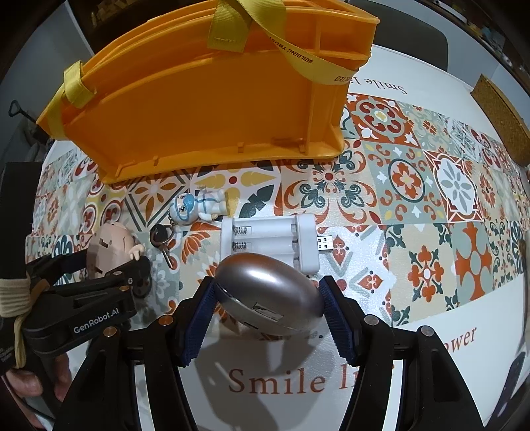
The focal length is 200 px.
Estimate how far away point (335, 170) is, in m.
0.187
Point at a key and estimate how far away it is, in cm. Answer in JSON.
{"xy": [161, 237], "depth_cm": 17.3}
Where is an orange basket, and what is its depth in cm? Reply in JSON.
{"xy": [215, 109], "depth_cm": 13.5}
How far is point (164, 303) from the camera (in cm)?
15.9
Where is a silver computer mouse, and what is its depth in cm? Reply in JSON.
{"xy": [268, 295], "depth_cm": 9.3}
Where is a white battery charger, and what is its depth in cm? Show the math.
Position in the image: (268, 239)
Endpoints: (220, 245), (317, 245)
Size in the image = 317 - 220 = 97 px
Real size ≈ 7.5 cm
Distance from the camera = focal length · real size / size in the image = 200 · 7.5 / 97 = 15.5 cm
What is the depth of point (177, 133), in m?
0.158
